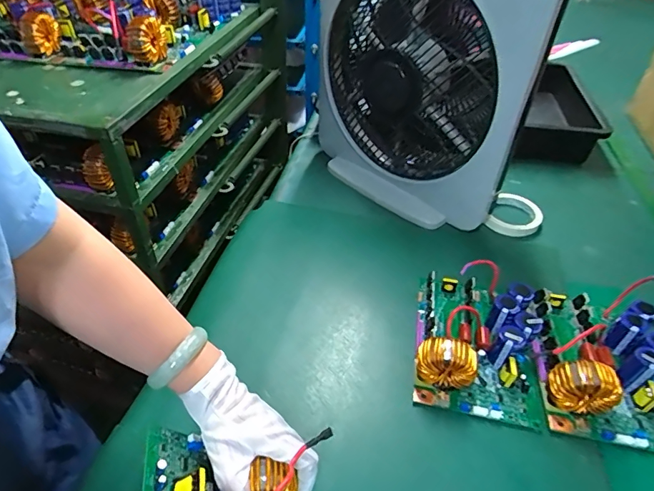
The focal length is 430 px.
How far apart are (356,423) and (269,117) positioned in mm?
754

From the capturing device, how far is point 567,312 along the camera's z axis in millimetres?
616

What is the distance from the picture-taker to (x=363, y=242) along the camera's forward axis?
0.726m

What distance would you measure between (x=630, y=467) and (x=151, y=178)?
26.83 inches

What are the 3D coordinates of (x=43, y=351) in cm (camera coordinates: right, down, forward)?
(-66.2, 24.6, 94.8)

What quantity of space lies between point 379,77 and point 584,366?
475 millimetres

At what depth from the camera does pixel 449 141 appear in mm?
675

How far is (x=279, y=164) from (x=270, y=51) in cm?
25.9

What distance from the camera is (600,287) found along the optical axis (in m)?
0.661

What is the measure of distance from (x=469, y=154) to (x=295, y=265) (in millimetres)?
310

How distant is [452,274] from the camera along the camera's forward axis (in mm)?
664

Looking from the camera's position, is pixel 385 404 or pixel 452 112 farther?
pixel 452 112

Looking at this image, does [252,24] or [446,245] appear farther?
[252,24]

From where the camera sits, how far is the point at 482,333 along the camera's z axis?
1.819ft

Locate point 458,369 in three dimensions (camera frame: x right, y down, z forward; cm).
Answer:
(14.3, 13.6, 48.7)

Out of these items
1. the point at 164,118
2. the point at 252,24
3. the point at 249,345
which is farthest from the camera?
the point at 252,24

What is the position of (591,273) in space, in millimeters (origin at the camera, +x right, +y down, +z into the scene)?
(386, 41, 672)

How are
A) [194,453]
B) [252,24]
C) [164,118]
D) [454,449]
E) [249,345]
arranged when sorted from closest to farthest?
[194,453]
[454,449]
[249,345]
[164,118]
[252,24]

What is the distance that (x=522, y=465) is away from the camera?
1.559 feet

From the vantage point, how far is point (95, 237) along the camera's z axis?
34.5cm

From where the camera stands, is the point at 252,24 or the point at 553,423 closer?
the point at 553,423

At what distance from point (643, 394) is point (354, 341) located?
12.74 inches

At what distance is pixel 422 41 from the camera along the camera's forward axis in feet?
2.022
